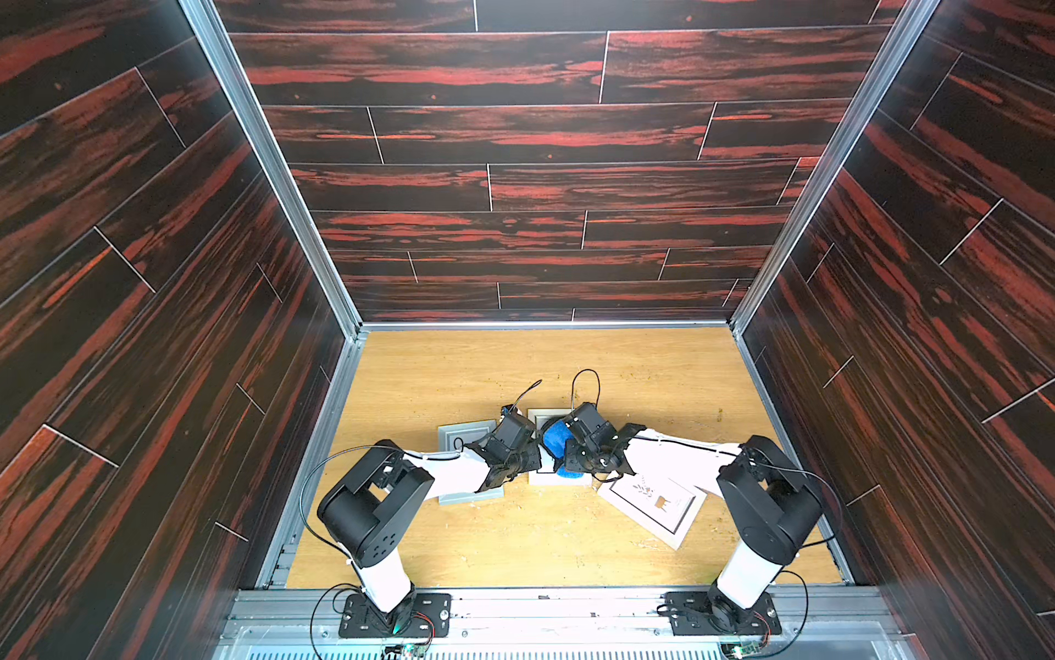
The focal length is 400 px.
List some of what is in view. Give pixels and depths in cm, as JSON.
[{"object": "aluminium front rail", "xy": [481, 622], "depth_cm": 74.8}]
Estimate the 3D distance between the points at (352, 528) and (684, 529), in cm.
66.1
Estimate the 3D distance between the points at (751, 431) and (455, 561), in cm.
76.1
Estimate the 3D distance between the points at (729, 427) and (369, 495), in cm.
87.8
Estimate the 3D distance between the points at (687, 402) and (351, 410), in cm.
87.8
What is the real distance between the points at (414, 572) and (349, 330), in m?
0.748
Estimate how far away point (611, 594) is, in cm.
78.6
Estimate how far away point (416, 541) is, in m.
0.845
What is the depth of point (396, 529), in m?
0.484
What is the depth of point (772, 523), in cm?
46.1
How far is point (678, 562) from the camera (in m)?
0.813
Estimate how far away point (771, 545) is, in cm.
47.1
